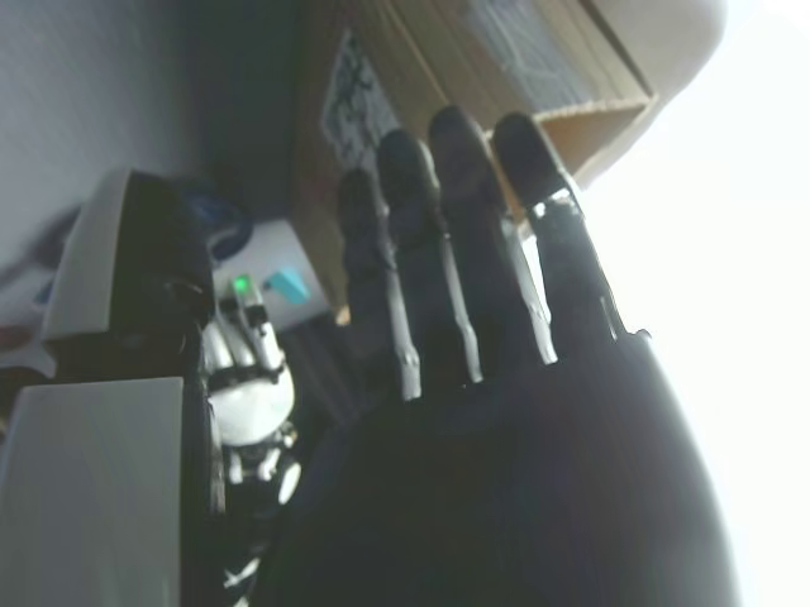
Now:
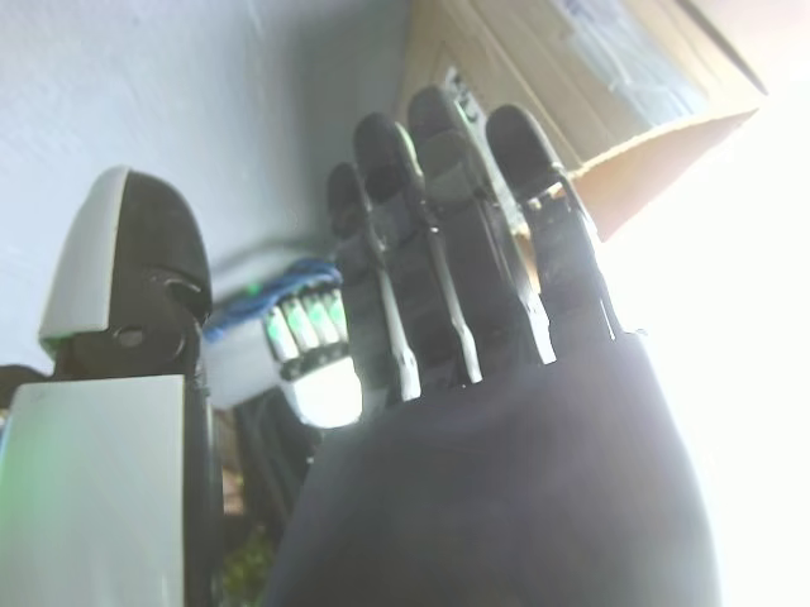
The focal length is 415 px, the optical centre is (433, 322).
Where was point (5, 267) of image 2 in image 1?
out of view
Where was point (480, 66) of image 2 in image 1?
[375, 31]
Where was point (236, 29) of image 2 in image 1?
out of view
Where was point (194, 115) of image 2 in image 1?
[55, 53]
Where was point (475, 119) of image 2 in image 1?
[370, 84]
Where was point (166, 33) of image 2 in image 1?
out of view
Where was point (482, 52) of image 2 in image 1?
[378, 17]
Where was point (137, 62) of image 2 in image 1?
out of view
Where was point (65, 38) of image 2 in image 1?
out of view
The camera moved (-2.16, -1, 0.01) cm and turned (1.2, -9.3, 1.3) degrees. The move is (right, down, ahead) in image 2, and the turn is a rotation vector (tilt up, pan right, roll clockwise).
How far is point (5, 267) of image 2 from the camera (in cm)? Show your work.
In image 1: out of view, so can't triangulate
Depth ≈ 24.5 cm
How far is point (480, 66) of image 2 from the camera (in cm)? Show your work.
In image 1: (375, 31)
Lens distortion: small
Corrected for the turn = (375, 31) rotated by (-1.2, 9.3, -1.3) degrees = (437, 47)
Parallax in x = 437 - 480 = -43 px
Pixels from centre = 437 - 433 = 4 px
Depth = (focal length × move right - pixels from centre × move ahead) / parallax = (415 × (-2.16) - 4 × 0.01) / (-43) = (-896.4 - 0.04) / (-43) = -896.44 / (-43) = 20.8 cm
